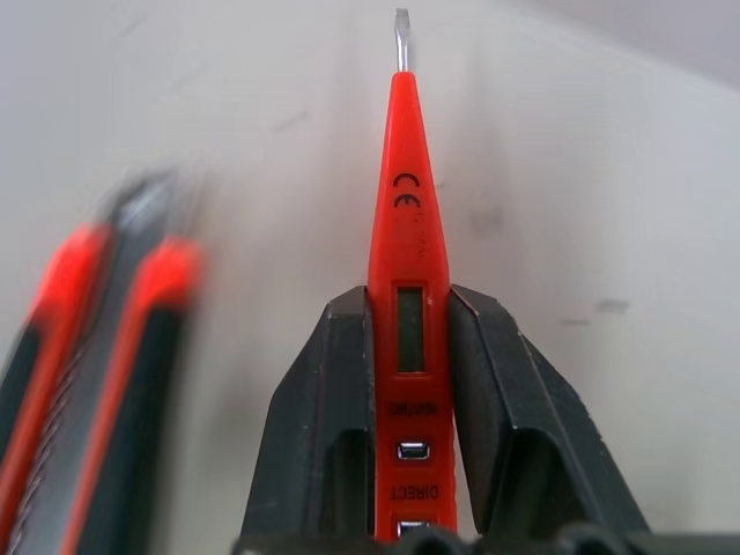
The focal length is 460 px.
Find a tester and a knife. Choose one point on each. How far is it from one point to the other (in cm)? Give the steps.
Tester: at (407, 265), depth ≈ 8.8 cm
Knife: at (97, 380), depth ≈ 9.5 cm
Offset across the image ≈ 6.8 cm
Depth offset = 9.5 - 8.8 = 0.7 cm
Total distance = √(offset across the image² + depth offset²) = √(6.8² + 0.7²) = 6.8 cm
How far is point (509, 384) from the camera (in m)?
0.06
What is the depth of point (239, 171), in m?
0.12
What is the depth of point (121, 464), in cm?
8.8
